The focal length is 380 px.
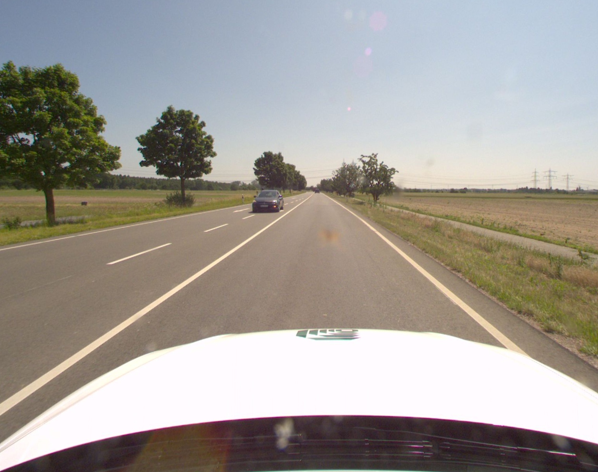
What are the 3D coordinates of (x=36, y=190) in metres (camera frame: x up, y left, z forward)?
(2.01, 11.19, 16.94)

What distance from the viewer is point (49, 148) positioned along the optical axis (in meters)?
15.9

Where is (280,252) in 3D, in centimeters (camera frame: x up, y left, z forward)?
(-37, 41, 945)

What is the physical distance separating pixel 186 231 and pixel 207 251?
5071 mm

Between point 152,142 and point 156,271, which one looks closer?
point 156,271

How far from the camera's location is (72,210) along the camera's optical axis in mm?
35431

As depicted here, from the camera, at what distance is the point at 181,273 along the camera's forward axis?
731 centimetres

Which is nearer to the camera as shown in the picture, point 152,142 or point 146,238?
point 146,238

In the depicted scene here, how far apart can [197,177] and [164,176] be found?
8.65ft

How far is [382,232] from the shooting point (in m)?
12.9

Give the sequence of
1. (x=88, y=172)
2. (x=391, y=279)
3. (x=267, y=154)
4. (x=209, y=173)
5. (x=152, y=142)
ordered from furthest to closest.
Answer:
(x=267, y=154), (x=209, y=173), (x=152, y=142), (x=88, y=172), (x=391, y=279)

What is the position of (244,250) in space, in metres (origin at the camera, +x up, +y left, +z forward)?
(-0.33, 1.33, 9.74)

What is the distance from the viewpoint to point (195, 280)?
6.61 m

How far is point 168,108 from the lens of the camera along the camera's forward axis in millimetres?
31053

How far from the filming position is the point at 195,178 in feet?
105

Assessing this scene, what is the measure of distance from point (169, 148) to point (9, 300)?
88.8 feet

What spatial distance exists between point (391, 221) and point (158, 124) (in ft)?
75.1

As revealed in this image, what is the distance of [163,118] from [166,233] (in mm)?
20319

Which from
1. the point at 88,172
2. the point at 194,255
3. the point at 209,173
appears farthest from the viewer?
the point at 209,173

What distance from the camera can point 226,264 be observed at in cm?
794

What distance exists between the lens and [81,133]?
671 inches

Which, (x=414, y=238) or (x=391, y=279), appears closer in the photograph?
(x=391, y=279)

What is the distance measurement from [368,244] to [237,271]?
14.2 ft
